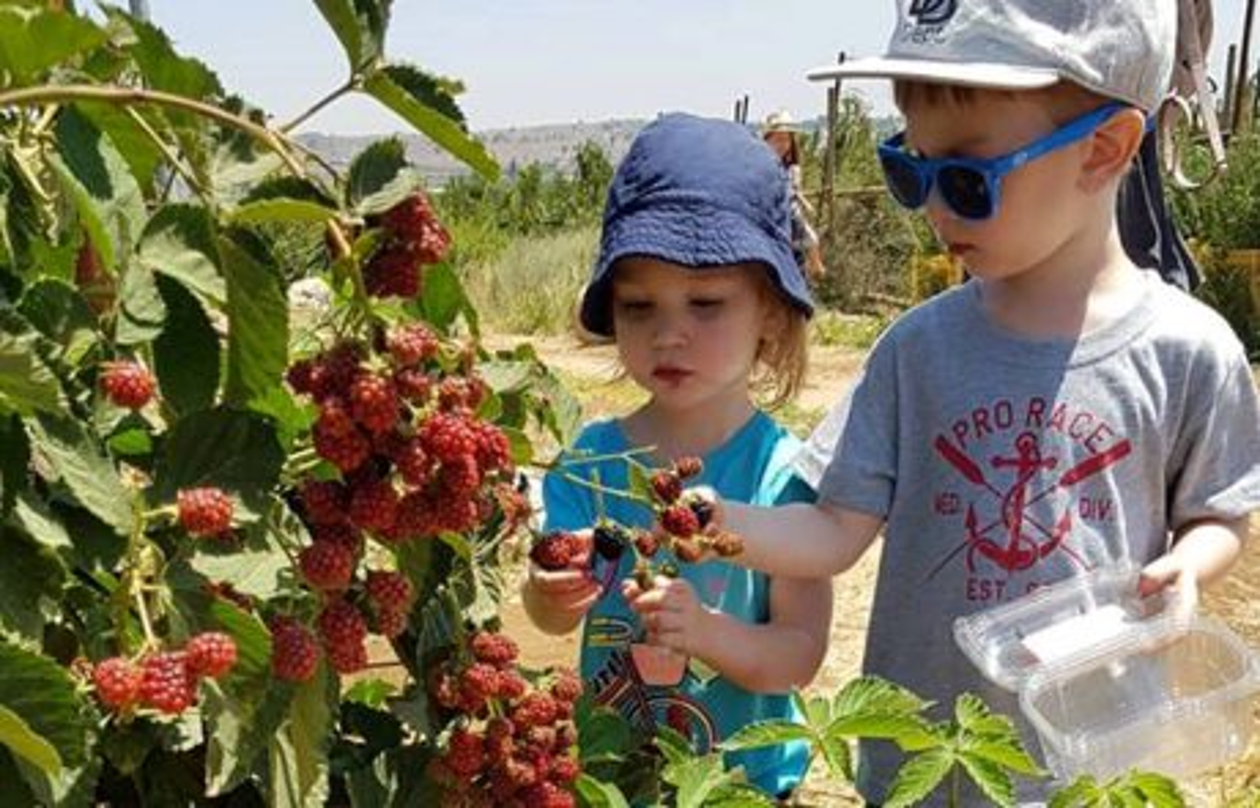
How long is the blue sunglasses at (973, 173) at its longest point, in m? 0.15
I'm wondering how far the young girl at (699, 390) is from the blue sunglasses at (973, 173). In m, please. 0.28
